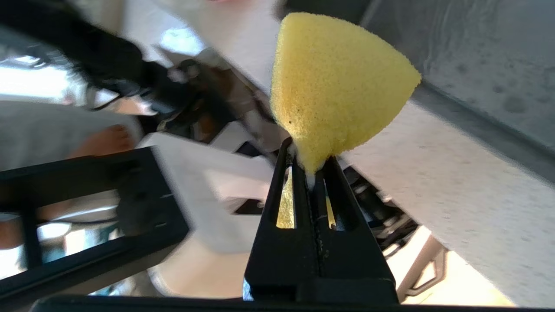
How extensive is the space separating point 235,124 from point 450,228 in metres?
0.364

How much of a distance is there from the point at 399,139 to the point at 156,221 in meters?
0.251

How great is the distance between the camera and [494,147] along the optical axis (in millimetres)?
259

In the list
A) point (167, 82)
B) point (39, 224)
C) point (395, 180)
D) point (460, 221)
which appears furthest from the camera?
point (167, 82)

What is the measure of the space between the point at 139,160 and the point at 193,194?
54 millimetres

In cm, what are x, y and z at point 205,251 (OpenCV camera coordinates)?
(-5.5, 7.1, 21.0)

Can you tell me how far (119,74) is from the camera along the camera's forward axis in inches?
17.40

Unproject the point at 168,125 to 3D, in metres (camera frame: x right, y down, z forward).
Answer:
(-0.229, -0.066, 0.584)

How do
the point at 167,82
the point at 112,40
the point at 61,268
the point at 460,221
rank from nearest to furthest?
the point at 61,268
the point at 460,221
the point at 112,40
the point at 167,82

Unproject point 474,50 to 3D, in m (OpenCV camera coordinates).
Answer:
(0.293, -0.159, 0.416)

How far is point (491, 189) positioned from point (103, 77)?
0.527m

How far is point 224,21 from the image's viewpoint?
19.62 inches

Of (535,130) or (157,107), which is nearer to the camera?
(535,130)

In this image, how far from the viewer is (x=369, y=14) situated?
1.756 ft

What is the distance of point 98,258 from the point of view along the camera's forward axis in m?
0.179

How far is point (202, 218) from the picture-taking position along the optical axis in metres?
0.228

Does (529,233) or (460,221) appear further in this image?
(460,221)

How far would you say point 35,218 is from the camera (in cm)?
21.3

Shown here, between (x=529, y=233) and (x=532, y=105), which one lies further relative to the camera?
(x=532, y=105)

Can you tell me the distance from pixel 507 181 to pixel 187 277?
282 mm

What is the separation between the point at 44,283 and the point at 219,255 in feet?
0.347

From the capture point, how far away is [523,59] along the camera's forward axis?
38.0cm

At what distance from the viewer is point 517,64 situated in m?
0.384
